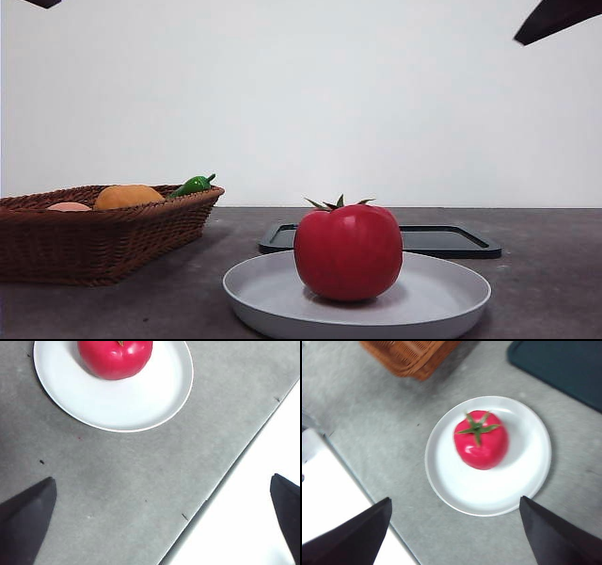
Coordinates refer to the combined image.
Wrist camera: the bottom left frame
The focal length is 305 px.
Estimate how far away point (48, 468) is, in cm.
30.4
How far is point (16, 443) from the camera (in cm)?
30.2
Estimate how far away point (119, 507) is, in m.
0.312
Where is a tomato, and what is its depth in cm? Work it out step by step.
Location: (114, 342)
Edge pixels: (77, 343), (152, 343)
Size in pixels = 152 − 77 = 75 px
Actual size ≈ 7.9 cm
Distance from the camera = focal length × actual size / size in pixels = 305 × 7.9 / 75 = 32.1 cm
